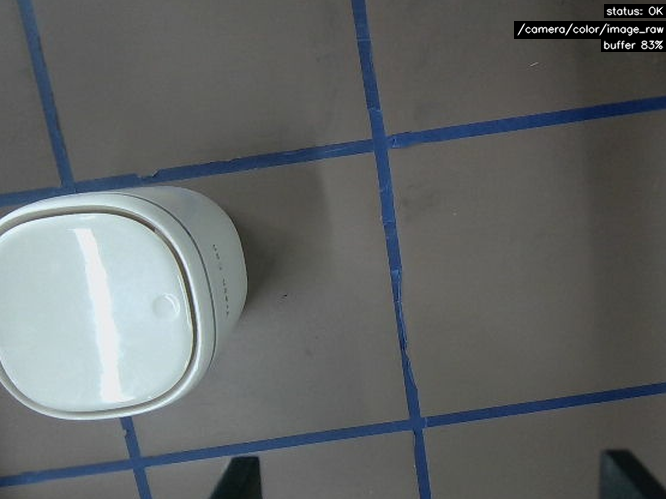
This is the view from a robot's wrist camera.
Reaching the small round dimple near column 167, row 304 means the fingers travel 0.14 metres to the left, 0.02 metres up and 0.15 metres forward.
